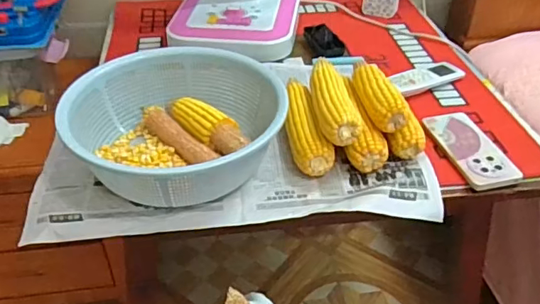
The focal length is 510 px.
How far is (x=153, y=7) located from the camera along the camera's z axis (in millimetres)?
1168

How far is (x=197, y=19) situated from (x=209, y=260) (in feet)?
2.249

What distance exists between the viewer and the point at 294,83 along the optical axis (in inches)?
32.60

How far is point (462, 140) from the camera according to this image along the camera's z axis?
2.497 feet

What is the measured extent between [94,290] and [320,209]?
2.436 ft

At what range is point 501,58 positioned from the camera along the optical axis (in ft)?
3.604

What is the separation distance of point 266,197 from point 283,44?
374mm

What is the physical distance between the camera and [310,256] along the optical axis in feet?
4.575

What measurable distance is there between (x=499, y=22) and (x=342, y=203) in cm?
77.9

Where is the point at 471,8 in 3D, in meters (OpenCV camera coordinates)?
(0.459, -0.326, 1.170)

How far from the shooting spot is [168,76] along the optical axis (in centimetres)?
81.0

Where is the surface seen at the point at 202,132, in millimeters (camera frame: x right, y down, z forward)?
(-93, -27, 706)

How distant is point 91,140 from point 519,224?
779 millimetres

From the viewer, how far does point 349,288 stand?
132.4 centimetres

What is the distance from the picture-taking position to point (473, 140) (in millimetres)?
760

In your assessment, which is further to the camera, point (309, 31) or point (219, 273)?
point (219, 273)

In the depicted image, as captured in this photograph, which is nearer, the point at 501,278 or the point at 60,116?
the point at 60,116

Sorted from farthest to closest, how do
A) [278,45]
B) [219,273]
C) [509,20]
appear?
[219,273], [509,20], [278,45]

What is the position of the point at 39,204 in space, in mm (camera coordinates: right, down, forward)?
(-301, 69, 670)

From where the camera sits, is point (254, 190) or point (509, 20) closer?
point (254, 190)

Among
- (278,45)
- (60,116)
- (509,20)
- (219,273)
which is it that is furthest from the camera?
(219,273)

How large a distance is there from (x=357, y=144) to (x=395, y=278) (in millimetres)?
759

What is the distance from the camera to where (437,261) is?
135.2cm
